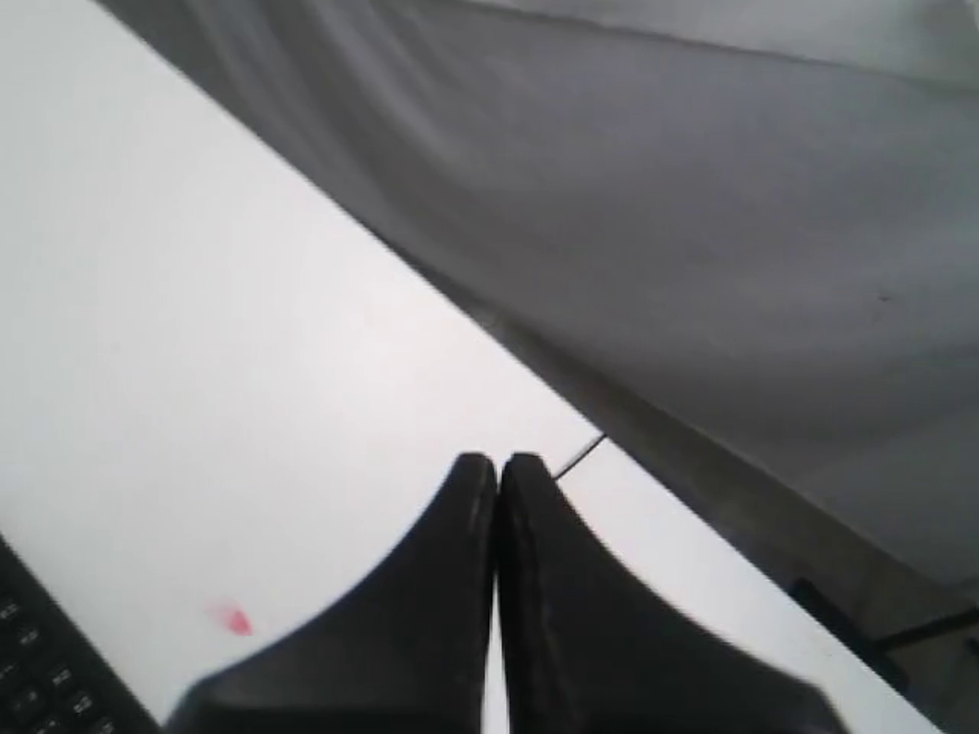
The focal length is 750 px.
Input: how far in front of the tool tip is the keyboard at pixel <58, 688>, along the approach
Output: About 214 mm
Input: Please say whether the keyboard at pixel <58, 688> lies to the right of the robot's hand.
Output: No
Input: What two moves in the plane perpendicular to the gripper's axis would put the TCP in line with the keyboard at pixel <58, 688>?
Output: Left: 227 mm and down: 243 mm
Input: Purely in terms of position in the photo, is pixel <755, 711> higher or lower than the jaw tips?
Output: Lower
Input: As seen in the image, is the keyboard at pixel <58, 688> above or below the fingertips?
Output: Below
